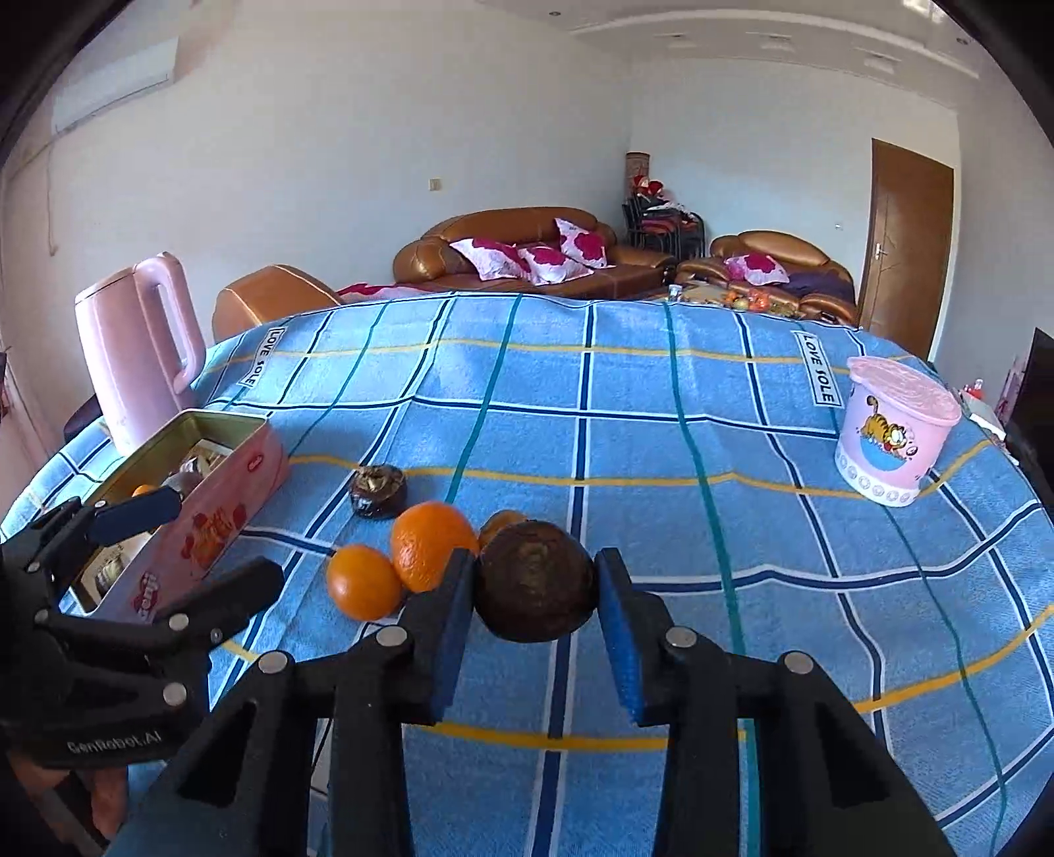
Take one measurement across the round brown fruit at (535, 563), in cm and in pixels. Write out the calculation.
Real size ≈ 3.7 cm
Edges: (535, 519), (535, 643)
Apparent size = 643 − 519 = 124 px
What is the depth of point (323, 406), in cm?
35.1
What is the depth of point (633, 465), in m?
0.26
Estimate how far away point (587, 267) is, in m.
2.66
